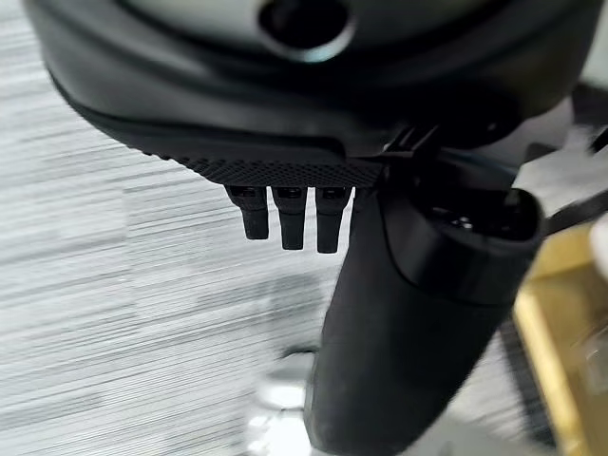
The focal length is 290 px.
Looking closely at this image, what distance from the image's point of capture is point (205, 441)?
19.75 inches

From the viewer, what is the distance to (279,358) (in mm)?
537

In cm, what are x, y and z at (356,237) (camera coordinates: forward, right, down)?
(7.7, 1.1, 0.0)

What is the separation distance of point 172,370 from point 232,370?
0.351 ft

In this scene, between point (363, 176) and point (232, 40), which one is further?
point (363, 176)

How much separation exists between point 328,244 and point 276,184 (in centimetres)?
9.3

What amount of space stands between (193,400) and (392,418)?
21.65 inches

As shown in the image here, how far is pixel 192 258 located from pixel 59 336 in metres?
0.27

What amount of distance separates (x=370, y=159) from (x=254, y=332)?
1.749 feet

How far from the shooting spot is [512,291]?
0.06 metres

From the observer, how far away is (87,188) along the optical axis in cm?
58.1

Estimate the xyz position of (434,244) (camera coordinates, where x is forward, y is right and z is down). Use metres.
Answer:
(0.059, 0.024, 0.001)

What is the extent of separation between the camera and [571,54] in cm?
4.6

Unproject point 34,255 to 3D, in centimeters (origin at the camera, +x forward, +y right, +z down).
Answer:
(54.4, -53.6, 3.0)

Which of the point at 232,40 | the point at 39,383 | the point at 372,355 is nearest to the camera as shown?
the point at 232,40

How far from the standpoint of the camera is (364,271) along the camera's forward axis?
0.241 feet

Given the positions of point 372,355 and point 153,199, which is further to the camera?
point 153,199

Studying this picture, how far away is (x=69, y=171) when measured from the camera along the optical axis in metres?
0.59

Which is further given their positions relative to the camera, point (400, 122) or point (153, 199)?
point (153, 199)

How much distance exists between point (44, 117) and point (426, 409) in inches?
34.02

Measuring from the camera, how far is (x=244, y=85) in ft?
0.16

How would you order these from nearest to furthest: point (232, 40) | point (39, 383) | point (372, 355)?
point (232, 40) < point (372, 355) < point (39, 383)

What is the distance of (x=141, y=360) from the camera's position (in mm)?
523
